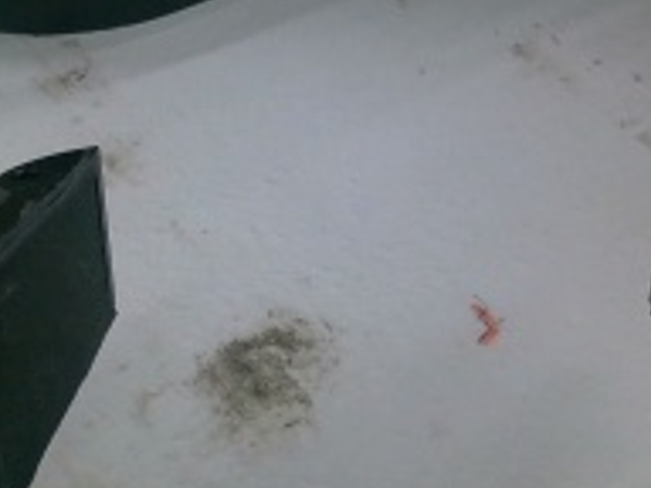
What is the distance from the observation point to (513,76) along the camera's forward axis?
23.9 centimetres

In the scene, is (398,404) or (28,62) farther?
(28,62)

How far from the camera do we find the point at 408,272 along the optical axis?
0.187 metres

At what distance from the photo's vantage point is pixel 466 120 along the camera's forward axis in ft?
0.734

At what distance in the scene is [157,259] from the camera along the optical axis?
0.181 meters

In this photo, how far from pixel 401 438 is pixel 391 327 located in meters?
0.027

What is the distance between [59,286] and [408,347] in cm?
10.1

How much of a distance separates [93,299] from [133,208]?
0.309 feet

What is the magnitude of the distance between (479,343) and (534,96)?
0.316 feet

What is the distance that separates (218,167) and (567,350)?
101mm

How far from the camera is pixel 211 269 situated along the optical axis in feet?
0.593

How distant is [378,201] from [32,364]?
129 mm

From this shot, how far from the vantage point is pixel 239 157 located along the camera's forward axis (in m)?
0.205

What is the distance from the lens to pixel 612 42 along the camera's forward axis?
0.257m

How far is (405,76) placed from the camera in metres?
0.234

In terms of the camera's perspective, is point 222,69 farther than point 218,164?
Yes

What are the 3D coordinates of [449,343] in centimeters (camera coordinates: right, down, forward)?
(2.9, 2.3, 17.5)

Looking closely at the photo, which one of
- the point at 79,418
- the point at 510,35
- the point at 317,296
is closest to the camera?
the point at 79,418

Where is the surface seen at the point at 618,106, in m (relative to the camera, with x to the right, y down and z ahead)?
(0.095, -0.044, 0.235)

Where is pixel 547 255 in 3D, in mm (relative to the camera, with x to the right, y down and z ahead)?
(58, 3, 194)

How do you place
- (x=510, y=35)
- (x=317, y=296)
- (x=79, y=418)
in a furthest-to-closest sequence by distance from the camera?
1. (x=510, y=35)
2. (x=317, y=296)
3. (x=79, y=418)

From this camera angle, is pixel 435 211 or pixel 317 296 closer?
pixel 317 296

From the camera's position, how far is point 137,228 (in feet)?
0.610
